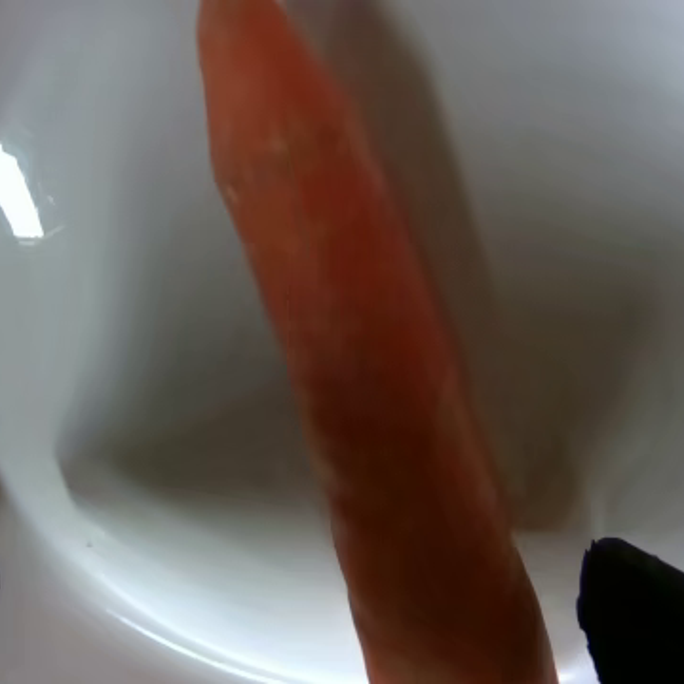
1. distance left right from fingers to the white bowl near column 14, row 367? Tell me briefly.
42 mm to the left, approximately.
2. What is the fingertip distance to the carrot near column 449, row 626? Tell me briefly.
approx 26 mm
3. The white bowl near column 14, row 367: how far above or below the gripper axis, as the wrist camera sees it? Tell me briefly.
27 mm up relative to the gripper axis.
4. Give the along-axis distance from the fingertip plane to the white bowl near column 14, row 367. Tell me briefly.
That'd be 14 mm.
